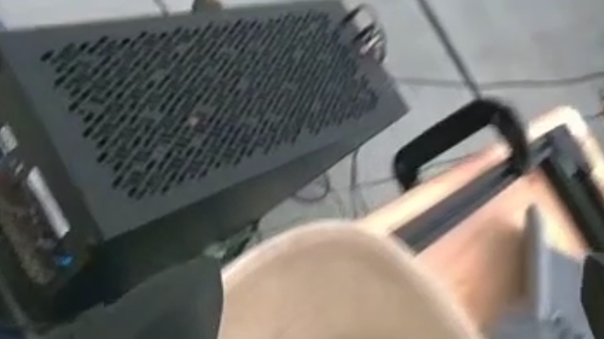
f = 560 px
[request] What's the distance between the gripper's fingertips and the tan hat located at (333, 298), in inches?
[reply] Approx. 6.7 in
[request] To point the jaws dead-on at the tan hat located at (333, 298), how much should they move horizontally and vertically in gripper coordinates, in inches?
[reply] Left: 0.6 in, down: 3.7 in
